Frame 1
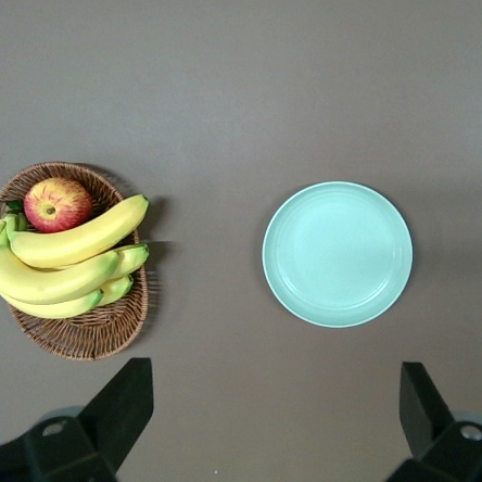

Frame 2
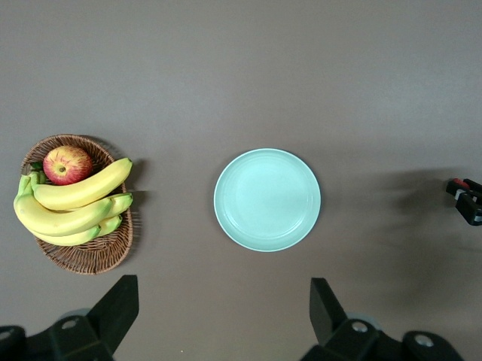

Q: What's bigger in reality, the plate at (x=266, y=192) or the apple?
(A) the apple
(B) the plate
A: B
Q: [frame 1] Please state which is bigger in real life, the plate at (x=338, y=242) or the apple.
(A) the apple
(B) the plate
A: B
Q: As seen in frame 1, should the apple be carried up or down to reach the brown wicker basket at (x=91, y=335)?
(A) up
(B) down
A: B
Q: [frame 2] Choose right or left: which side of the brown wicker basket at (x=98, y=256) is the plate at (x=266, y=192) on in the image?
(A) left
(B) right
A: B
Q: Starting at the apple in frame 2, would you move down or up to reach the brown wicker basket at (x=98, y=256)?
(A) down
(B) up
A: A
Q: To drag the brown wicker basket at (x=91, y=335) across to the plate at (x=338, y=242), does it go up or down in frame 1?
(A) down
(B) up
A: B
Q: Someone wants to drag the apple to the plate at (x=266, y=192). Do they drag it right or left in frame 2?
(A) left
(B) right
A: B
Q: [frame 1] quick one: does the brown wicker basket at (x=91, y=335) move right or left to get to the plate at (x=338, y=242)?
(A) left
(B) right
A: B
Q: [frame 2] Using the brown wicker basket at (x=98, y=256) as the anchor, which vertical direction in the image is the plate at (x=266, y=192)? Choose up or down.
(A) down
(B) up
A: B
